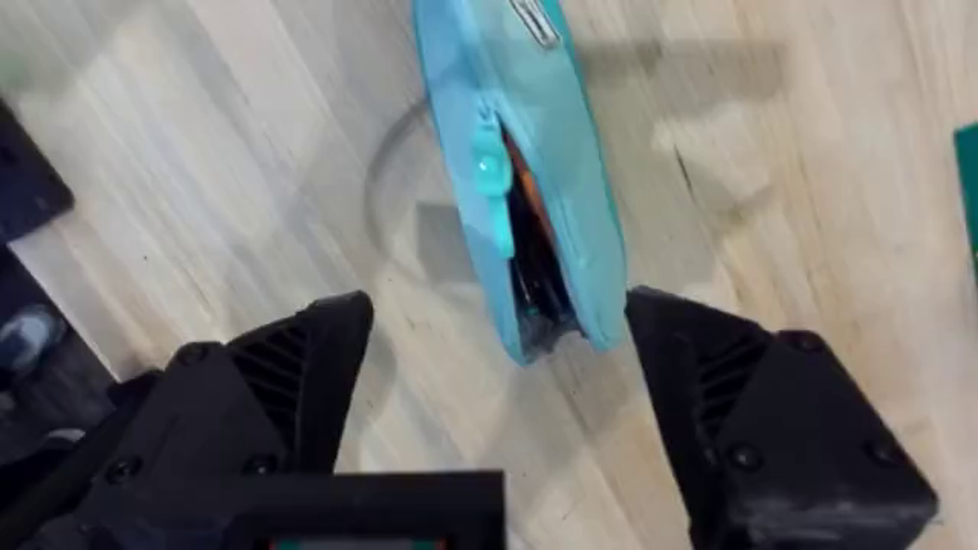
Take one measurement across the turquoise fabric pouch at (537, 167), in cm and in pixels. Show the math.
Actual size ≈ 8.2 cm
Edge pixels: (454, 189), (599, 151)
Apparent size = sqrt((599 - 454)^2 + (189 - 151)^2) = 150 px
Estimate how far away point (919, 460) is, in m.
0.41
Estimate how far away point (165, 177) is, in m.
0.38
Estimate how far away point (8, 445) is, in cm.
161.3
